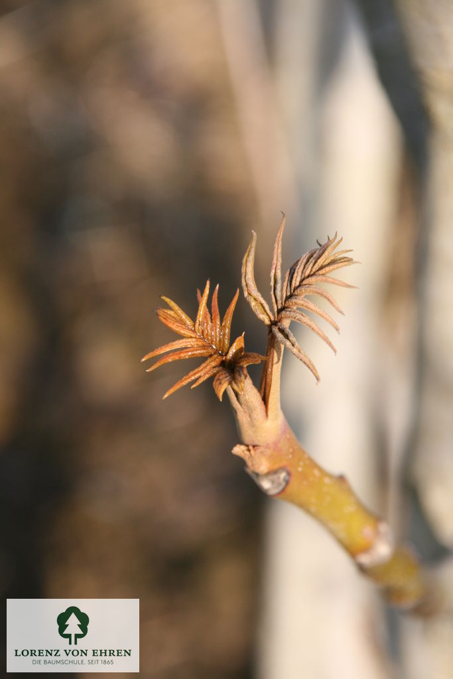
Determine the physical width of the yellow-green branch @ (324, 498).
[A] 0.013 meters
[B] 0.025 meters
[A] 0.013 meters
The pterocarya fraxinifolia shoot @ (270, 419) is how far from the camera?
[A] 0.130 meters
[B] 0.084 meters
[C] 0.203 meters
[C] 0.203 meters
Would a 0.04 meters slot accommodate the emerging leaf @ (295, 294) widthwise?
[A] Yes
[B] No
[A] Yes
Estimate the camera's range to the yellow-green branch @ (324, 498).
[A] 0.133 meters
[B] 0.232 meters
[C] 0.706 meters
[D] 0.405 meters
[B] 0.232 meters
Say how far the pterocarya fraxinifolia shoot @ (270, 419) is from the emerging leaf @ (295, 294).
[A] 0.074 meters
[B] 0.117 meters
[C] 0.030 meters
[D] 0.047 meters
[C] 0.030 meters
